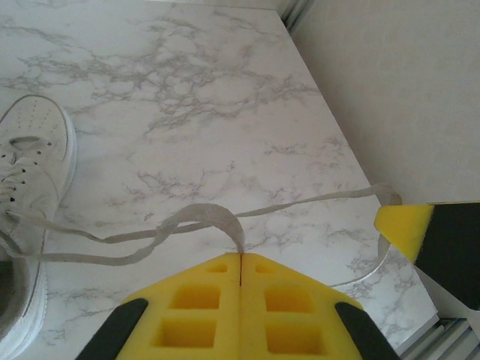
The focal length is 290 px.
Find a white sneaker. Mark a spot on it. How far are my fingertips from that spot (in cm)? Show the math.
Where the fingertips would meet: pixel (241, 270), depth ≈ 9.5 cm
White sneaker: pixel (37, 131), depth ≈ 30.4 cm
Ahead = object depth - fingertip depth = 30.4 - 9.5 = 20.9 cm
Right of the fingertips ≈ -21.1 cm
Down from the fingertips ≈ -7.9 cm
Distance = √(ahead² + right² + down²) = √(20.9² + (-21.1)² + (-7.9)²) = 30.7 cm
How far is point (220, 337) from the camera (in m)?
0.053
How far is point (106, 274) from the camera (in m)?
0.336
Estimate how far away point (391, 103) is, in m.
0.562
